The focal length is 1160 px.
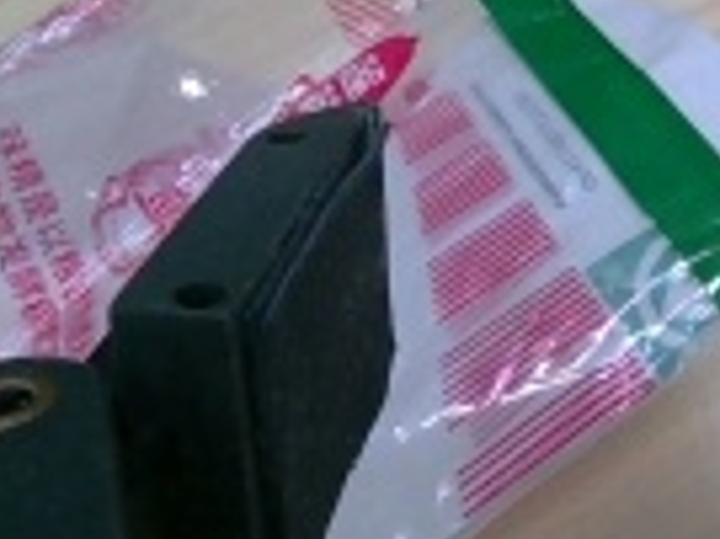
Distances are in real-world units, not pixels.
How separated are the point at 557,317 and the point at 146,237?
69 millimetres

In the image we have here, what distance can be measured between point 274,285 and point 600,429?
58 mm

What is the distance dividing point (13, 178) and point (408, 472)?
0.248ft

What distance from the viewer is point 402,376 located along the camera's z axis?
0.451ft

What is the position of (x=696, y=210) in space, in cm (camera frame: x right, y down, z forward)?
(3.8, -0.7, 12.8)

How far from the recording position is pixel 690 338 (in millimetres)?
121

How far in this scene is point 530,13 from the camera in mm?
162

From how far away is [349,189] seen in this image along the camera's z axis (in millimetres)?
91

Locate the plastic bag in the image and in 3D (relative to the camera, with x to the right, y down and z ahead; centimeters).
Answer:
(29, 274), at (-4.4, 0.0, 17.4)

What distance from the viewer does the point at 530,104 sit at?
0.491 feet

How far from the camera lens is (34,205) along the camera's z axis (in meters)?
0.175

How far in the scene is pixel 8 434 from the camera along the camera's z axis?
72 mm

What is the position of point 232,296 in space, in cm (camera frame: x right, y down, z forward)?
(-0.7, 0.2, 7.5)

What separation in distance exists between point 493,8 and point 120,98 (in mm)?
55

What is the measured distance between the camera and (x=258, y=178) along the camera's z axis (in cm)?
9.0
